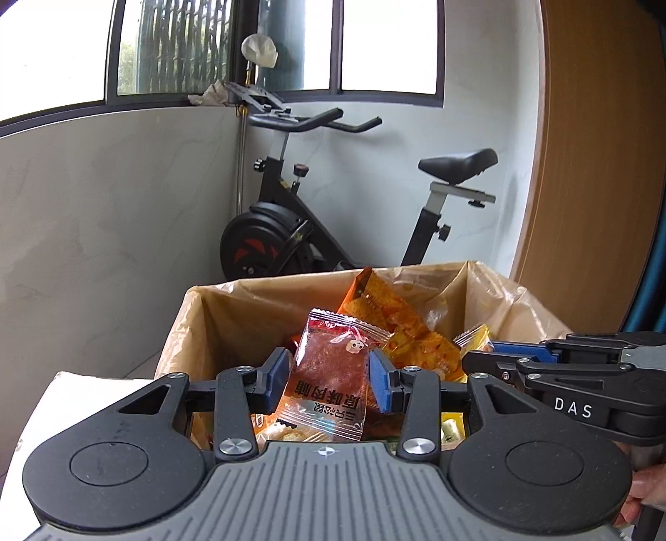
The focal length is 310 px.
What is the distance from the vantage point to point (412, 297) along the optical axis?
0.30 m

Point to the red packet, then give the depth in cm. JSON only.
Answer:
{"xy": [327, 377], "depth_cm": 14.5}

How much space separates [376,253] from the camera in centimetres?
133.1

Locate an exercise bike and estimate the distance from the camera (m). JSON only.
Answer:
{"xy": [291, 233], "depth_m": 1.010}

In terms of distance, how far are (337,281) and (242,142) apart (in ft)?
3.65

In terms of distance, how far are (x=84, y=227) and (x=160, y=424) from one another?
94.3 centimetres

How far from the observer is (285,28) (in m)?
1.09

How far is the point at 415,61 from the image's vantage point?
94.2cm

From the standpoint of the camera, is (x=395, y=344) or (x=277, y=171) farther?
(x=277, y=171)

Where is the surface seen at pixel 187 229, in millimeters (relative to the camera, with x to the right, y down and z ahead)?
(-524, -189, 1058)

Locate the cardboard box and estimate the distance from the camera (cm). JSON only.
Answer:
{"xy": [217, 316], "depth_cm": 27.8}

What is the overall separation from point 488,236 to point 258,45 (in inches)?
48.41

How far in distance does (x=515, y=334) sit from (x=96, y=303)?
1050mm

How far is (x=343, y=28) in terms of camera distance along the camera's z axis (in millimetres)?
990

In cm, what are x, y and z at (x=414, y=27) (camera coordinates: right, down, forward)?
(32.9, -98.5, 87.8)

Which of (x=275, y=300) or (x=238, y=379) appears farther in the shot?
(x=275, y=300)

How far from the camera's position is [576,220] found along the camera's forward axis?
0.44m

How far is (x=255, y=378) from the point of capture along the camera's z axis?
102 mm

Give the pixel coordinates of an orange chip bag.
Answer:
[396, 329]

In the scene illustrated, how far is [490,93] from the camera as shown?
2.772ft

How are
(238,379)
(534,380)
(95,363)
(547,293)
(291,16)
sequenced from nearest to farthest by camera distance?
(238,379)
(534,380)
(547,293)
(95,363)
(291,16)
